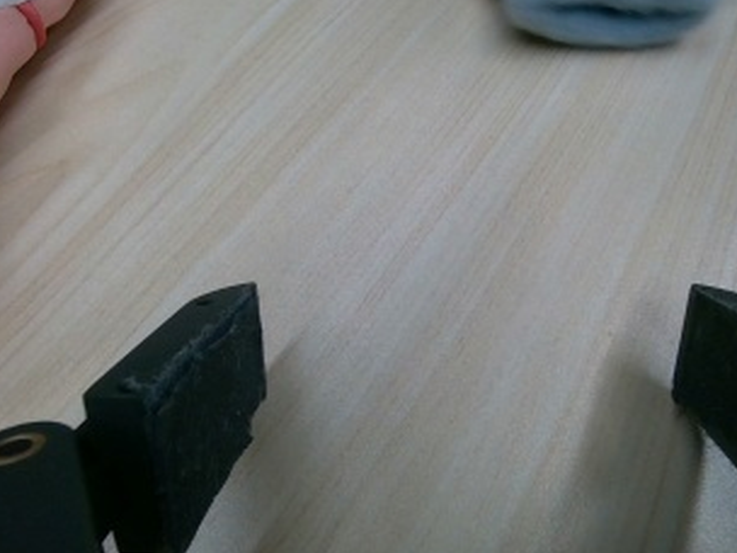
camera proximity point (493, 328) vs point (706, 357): point (706, 357)
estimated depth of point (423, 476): 0.10 m
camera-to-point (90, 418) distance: 0.06 m
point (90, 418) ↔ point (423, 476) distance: 0.06 m
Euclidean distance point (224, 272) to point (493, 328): 0.06 m
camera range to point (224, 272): 0.12 m
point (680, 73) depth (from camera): 0.14 m
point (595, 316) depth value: 0.11 m
